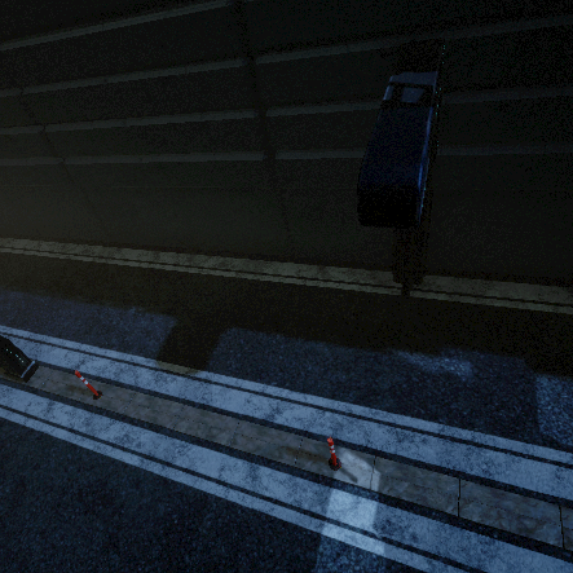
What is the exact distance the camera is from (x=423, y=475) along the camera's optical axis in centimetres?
689

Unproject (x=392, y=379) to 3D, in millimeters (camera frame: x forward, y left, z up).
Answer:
(8131, -1944, -1749)

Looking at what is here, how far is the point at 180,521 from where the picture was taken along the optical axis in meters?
6.84

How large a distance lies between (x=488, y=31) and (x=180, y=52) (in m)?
4.96

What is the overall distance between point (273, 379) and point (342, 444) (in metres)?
1.83

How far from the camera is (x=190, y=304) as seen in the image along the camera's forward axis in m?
10.3

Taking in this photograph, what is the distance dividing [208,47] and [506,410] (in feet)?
26.5

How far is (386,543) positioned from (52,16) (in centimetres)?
1108

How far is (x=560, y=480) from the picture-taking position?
262 inches

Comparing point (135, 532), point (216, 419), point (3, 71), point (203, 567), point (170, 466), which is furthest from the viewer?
point (3, 71)

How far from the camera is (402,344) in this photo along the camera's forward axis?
8623 mm

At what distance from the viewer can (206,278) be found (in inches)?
428

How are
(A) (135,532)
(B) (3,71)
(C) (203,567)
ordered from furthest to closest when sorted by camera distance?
(B) (3,71) > (A) (135,532) > (C) (203,567)

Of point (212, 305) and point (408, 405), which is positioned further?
point (212, 305)

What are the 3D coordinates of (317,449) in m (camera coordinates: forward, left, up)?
(7.38, -0.50, -2.84)

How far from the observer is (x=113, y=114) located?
8.77 m

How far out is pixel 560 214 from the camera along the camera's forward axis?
807 cm

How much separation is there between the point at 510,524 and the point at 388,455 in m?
1.78

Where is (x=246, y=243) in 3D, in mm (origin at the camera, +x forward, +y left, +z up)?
(10963, 1113, 1142)

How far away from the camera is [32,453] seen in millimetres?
8045

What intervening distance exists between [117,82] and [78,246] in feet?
21.6

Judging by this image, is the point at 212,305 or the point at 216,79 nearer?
the point at 216,79

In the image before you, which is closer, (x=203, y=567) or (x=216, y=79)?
(x=203, y=567)
